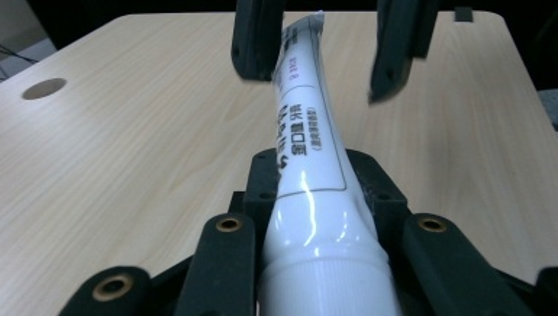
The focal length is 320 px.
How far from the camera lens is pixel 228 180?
0.230m

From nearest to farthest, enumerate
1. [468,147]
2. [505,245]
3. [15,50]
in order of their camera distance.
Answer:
[505,245] < [468,147] < [15,50]

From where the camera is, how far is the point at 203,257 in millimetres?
62

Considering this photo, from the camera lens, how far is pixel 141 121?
301mm

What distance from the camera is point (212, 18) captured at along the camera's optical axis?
49.0 cm

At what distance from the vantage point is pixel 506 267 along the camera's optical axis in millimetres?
159

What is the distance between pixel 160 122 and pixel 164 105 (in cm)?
2.9

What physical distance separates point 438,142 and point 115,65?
384mm

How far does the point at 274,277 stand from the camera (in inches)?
2.55

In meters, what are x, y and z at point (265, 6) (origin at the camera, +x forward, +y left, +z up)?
(0.129, 0.005, 0.063)

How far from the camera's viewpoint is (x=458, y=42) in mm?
337

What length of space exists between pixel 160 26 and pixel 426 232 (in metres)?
0.524

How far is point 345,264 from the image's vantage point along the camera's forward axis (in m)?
0.061

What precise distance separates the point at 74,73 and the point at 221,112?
0.243 meters

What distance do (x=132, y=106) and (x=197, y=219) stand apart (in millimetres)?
176

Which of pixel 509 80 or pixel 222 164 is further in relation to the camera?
pixel 509 80

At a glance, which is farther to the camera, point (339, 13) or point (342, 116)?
point (339, 13)

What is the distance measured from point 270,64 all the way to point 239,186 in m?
0.109

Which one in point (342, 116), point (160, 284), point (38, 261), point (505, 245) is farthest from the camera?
point (342, 116)

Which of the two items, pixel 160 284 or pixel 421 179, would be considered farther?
pixel 421 179

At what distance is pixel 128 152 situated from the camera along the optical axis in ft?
0.880

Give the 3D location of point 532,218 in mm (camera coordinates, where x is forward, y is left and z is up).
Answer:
(177, -146, -35)

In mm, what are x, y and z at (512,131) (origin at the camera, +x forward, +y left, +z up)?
(229, -175, 20)
